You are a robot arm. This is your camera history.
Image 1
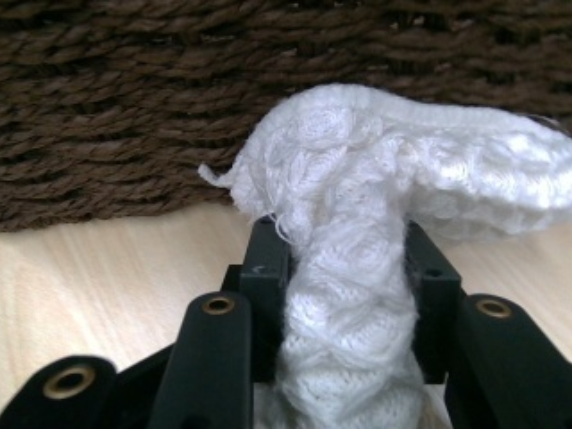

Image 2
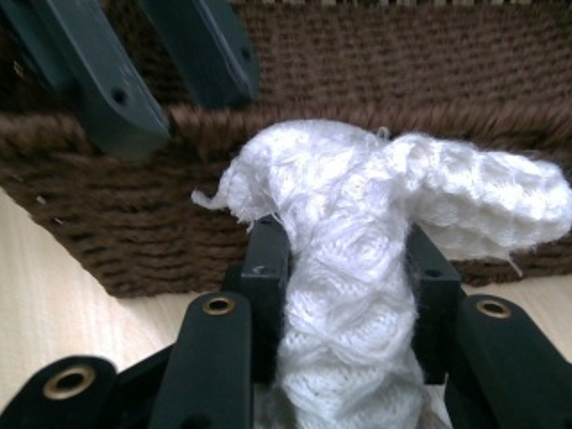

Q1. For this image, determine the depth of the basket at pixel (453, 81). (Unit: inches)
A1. It's about 11.3 in away.

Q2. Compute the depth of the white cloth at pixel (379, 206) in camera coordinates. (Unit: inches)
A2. I'd say 3.0 in.

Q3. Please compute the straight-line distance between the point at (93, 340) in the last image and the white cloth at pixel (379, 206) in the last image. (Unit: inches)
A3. My estimate is 6.7 in.

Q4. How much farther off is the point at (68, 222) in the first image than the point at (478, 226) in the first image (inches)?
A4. I'd say 2.0 in.

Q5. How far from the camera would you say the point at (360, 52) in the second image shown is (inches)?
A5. It's roughly 11.9 in from the lens.

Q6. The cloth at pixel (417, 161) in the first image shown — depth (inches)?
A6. The camera is 3.3 in from the cloth at pixel (417, 161) in the first image shown.

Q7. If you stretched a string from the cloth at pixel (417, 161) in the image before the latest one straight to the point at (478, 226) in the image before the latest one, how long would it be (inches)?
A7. ~1.0 in

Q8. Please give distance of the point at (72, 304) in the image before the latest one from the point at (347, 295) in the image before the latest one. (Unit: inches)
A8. Estimated: 4.4 in.

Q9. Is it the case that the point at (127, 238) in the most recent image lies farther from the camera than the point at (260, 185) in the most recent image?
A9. yes

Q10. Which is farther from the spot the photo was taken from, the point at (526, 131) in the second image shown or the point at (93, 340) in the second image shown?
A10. The point at (93, 340) in the second image shown, I'd say.

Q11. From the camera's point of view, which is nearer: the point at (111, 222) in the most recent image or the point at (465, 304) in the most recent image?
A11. The point at (465, 304) in the most recent image.

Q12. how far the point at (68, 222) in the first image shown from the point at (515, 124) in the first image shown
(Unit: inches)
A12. ~5.9 in

